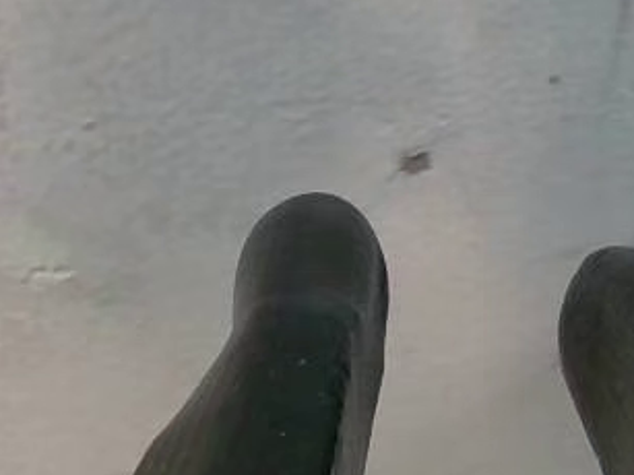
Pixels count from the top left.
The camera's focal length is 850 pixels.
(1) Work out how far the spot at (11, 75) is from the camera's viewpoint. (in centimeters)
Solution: 22.5
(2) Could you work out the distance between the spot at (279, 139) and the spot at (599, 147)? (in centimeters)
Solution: 9.0
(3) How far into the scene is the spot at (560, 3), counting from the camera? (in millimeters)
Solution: 211
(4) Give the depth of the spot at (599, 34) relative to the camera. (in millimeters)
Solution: 214
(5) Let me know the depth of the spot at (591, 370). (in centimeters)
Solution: 9.0
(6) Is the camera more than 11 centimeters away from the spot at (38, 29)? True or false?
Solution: true
